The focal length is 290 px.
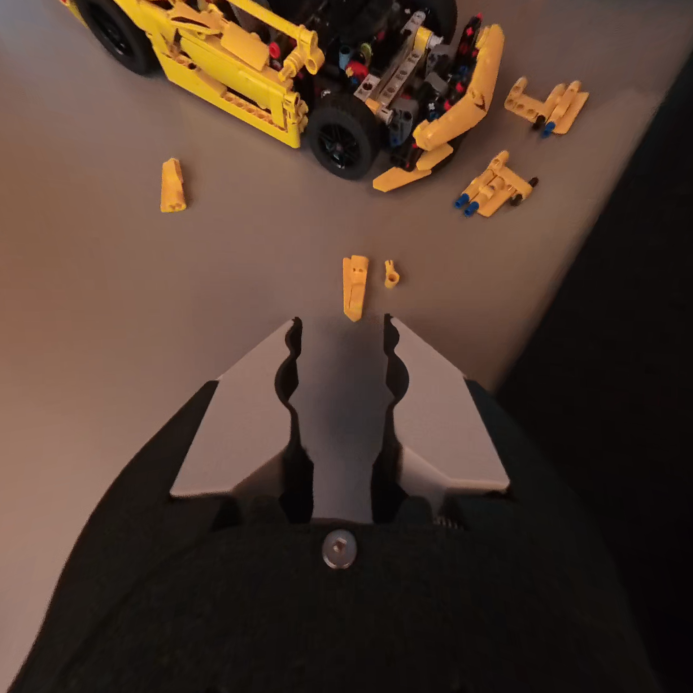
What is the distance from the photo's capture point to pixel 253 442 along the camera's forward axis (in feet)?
0.239

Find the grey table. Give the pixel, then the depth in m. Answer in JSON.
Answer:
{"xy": [112, 300], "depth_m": 0.167}

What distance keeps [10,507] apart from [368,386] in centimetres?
18.8

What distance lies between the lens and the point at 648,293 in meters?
0.158

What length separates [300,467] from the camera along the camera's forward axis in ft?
0.494

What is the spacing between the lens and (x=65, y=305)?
0.166 m

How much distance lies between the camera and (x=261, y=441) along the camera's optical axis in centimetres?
7.3

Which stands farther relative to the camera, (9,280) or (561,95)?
(561,95)

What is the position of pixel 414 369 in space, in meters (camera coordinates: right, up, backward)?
(0.023, -0.008, -0.098)

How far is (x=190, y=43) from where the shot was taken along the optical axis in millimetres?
155

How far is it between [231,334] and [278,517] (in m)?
0.127

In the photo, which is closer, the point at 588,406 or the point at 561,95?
the point at 588,406

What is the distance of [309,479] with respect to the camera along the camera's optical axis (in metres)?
0.151

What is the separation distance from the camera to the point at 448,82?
0.556 feet

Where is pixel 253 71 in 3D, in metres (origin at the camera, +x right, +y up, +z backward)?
(-0.049, 0.145, -0.153)

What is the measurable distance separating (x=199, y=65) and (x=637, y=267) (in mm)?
272

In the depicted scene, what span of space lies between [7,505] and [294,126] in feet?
0.826

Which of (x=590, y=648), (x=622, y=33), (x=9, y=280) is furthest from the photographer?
(x=622, y=33)
